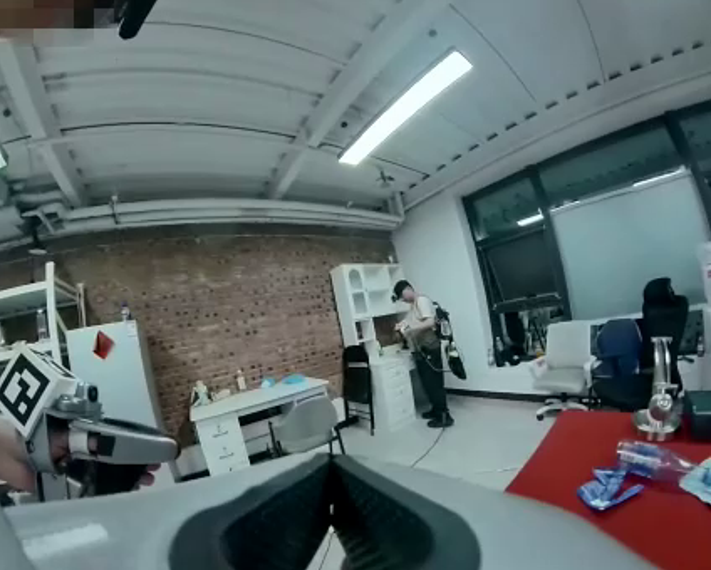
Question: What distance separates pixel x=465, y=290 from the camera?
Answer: 3.03 metres

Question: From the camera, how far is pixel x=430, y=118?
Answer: 2.18 metres

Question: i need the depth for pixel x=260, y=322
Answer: 2.46 metres

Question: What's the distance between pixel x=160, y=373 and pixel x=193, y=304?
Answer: 0.71 metres

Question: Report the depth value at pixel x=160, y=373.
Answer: 1.77 metres

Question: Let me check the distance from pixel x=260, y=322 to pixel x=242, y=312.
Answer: 0.22 metres

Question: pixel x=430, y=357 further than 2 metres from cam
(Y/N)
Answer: Y

